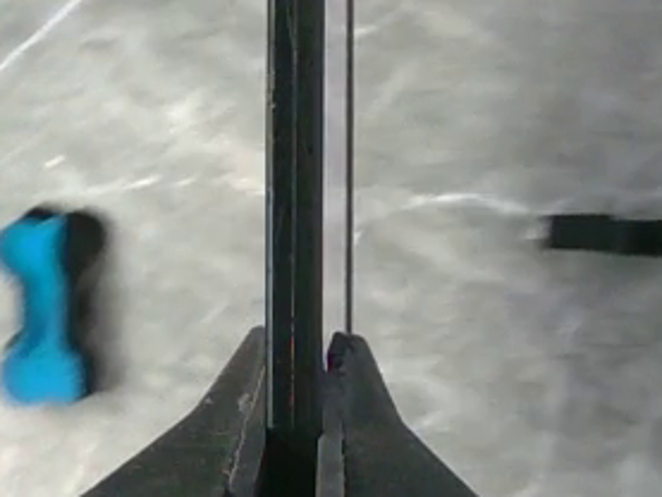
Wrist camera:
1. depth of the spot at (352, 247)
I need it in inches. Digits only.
16.2
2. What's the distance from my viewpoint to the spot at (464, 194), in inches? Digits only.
16.0
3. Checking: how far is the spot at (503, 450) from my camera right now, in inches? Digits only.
15.6
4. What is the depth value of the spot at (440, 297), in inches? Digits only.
15.9
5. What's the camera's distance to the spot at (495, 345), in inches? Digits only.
15.7
